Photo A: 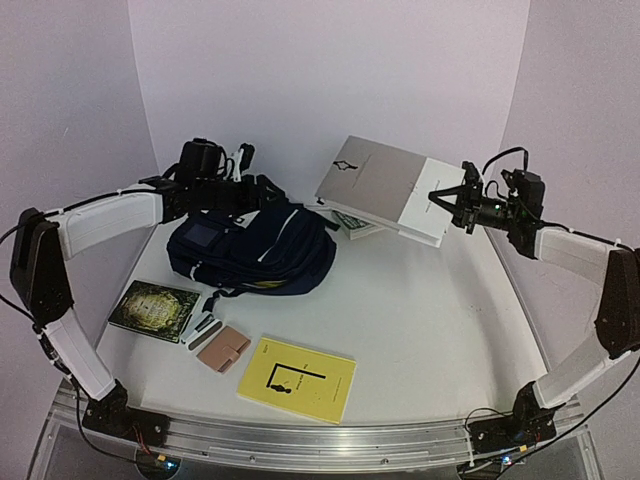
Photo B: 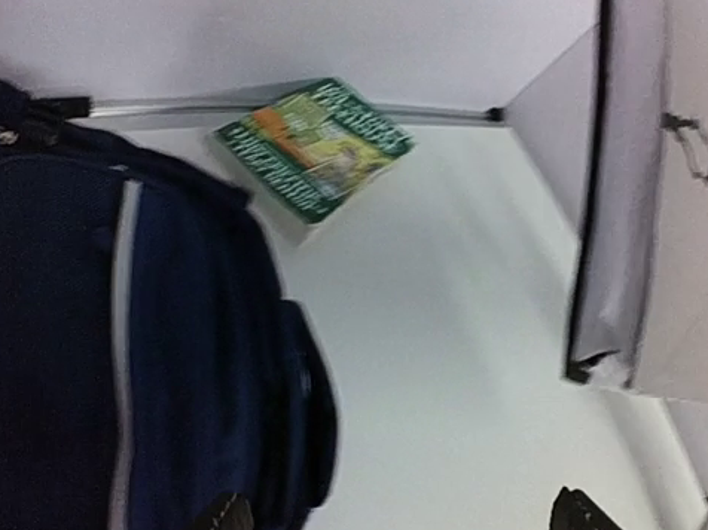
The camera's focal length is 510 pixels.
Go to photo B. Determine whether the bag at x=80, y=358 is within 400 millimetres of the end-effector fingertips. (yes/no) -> Yes
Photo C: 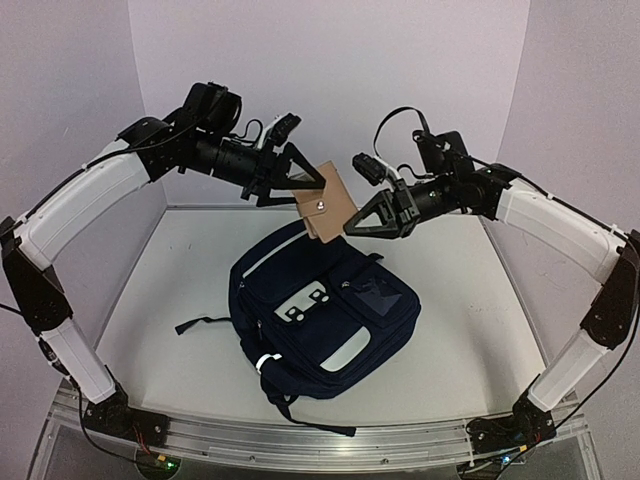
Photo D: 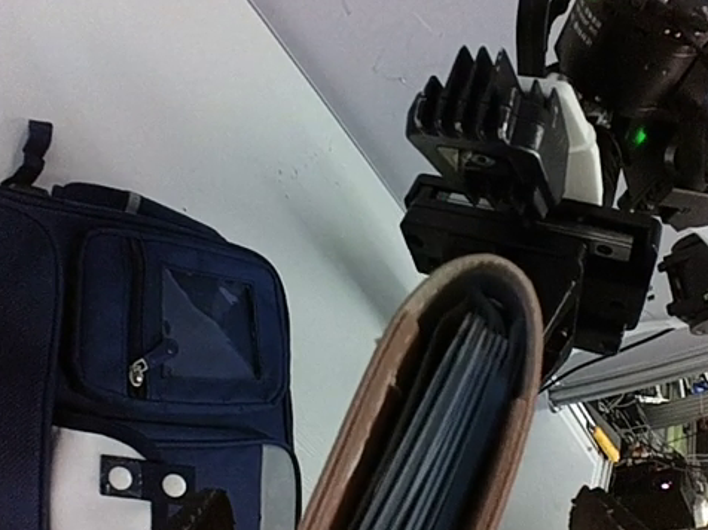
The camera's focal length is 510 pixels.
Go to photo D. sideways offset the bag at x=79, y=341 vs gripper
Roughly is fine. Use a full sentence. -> Taken left-right from the claw, the bag at x=79, y=341 is located 198 millimetres left.
